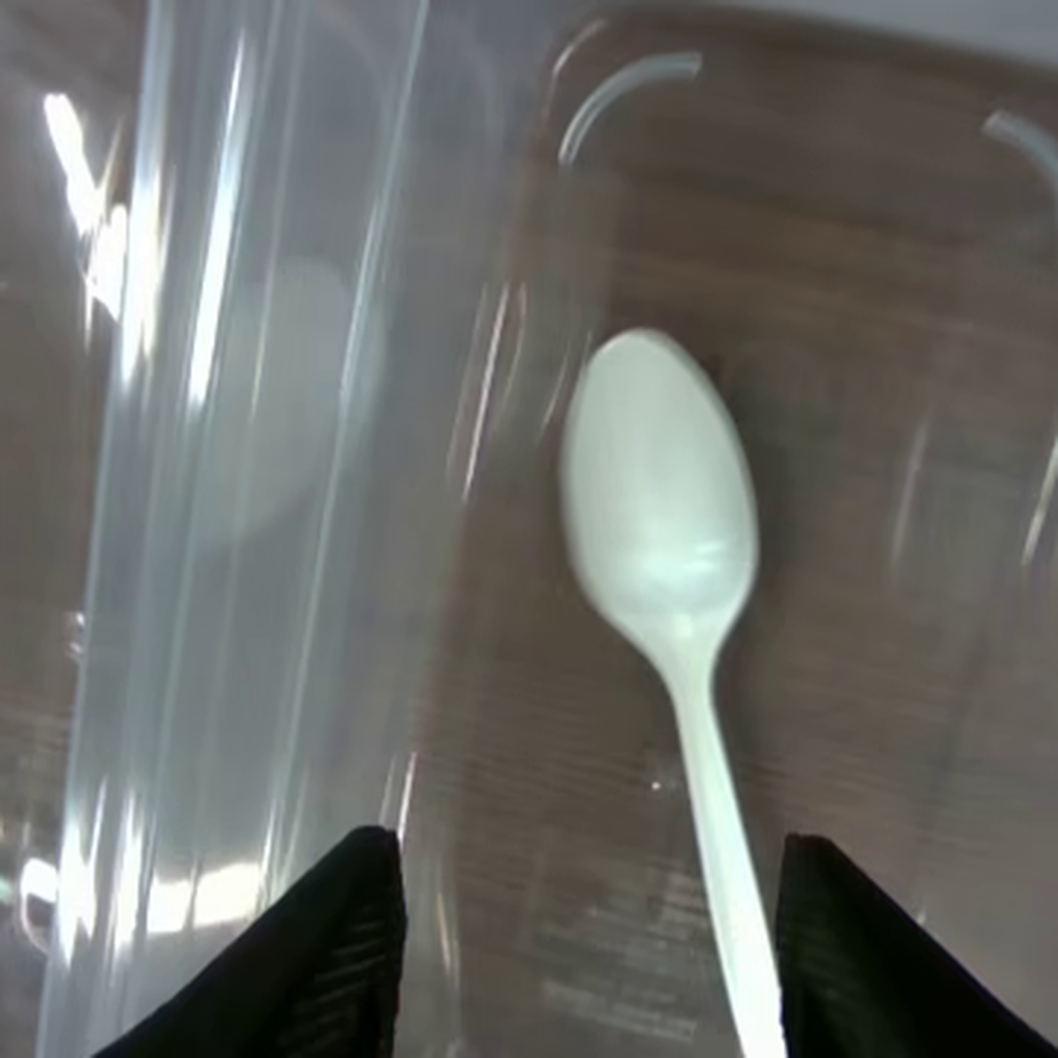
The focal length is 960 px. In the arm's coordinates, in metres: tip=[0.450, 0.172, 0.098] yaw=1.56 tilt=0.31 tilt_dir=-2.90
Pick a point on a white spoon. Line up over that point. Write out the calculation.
White spoon: pixel (659, 486)
Where the gripper would land: (630, 633)
Error right in the picture ≈ 0.006 m
Error up in the picture ≈ 0.030 m
Picture right, in the arm's axes = (cos(yaw), sin(yaw)) = (cos(1.56), sin(1.56)) = (0.011, 1.000)
Picture up, in the arm's axes = (-sin(yaw), cos(yaw)) = (-1.000, 0.011)
Move = error right * picture right + error up * picture up = 0.006 * (0.011, 1.000) + 0.030 * (-1.000, 0.011) = (-0.030, 0.006) m
New position = tip + move = (0.450, 0.172) + (-0.030, 0.006) = (0.420, 0.178) m
Length of the move = sqrt((-0.030)^2 + 0.006^2) = 0.031 m
Lined up before the move (within 0.02 m)? 0.031 >= 0.02, so no
